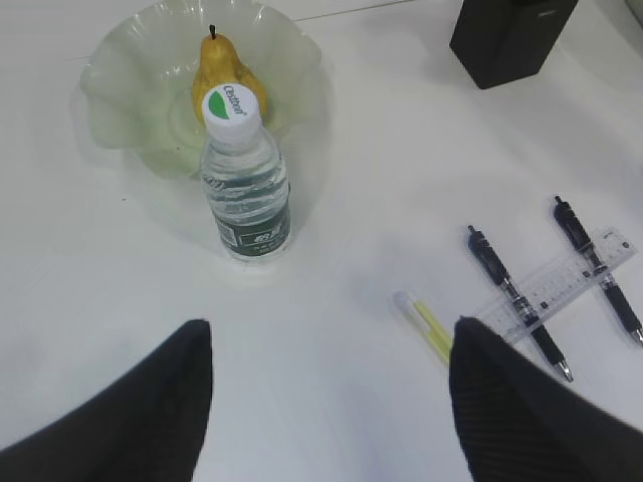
What's the camera's distance to the spot at [182, 199]?
45.2cm
what is distance of the spot at [564, 371] to the camera
38.3cm
camera to the spot at [201, 467] distance pls
34.9cm
Depth to the spot at [61, 438], please.
7.1cm
